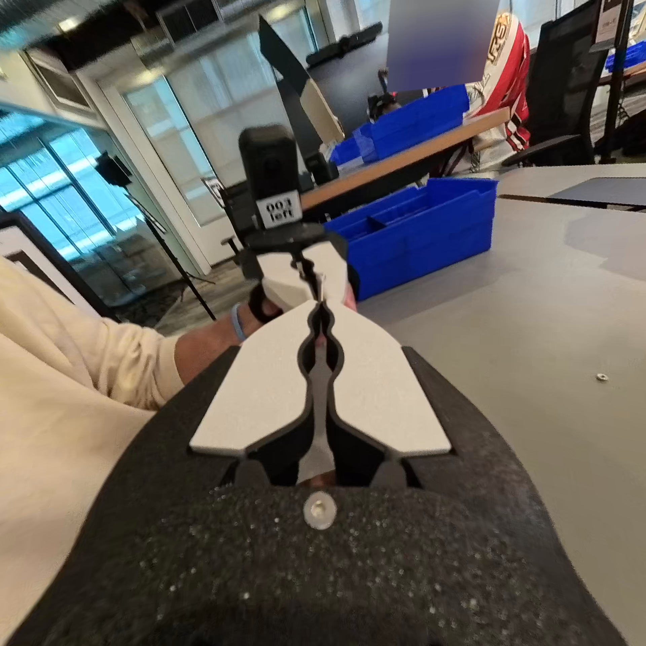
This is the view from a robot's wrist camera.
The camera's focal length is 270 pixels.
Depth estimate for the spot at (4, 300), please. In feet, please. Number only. 0.9
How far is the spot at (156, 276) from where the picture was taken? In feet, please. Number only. 14.1
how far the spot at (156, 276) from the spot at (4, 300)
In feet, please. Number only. 15.3
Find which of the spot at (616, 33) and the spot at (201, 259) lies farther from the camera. spot at (201, 259)
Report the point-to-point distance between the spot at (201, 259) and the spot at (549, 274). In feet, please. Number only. 17.4
